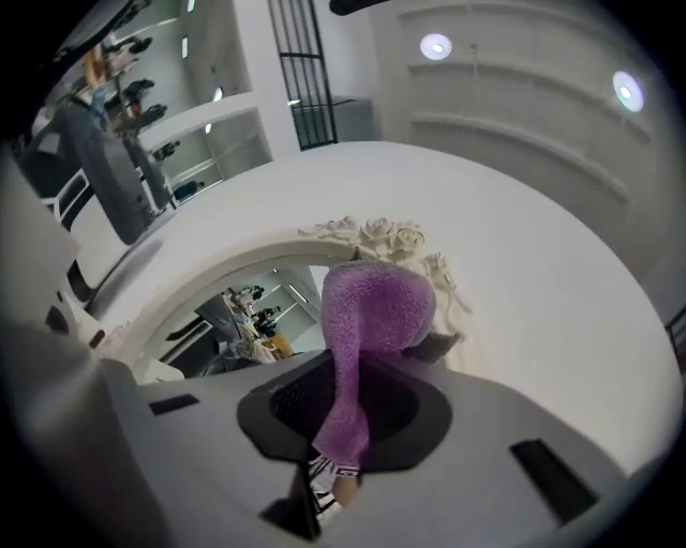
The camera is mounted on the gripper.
**What distance separates the point at column 348, row 338 from the camera? Report lengths in m. A rough figure will do.**
Roughly 0.09 m.

**Estimate depth: the point at column 369, row 304. Report lengths in m. A rough figure will do.**
Roughly 0.09 m.

**From the camera, how far is the point at column 409, row 245? Report lengths in m. A rough figure will do.**
Roughly 0.21 m.

**What's the z-distance of the point at column 302, row 253 from the camera? Report lengths in m. A rough figure will do.**
Roughly 0.30 m.

**The point at column 314, row 377 — depth? Report lengths in m. A rough figure will do.**
Roughly 0.08 m.

**distance from camera to the point at column 328, row 261? Report lengths in m. A rough figure will do.**
Roughly 0.30 m.

**Can you tell how far the point at column 228, row 242 is from the camera? Report lengths in m. A rough figure will do.**
Roughly 0.32 m.

**distance the point at column 314, row 377 and the point at column 302, row 253
Report lengths in m. A rough figure will do.**
Roughly 0.25 m.

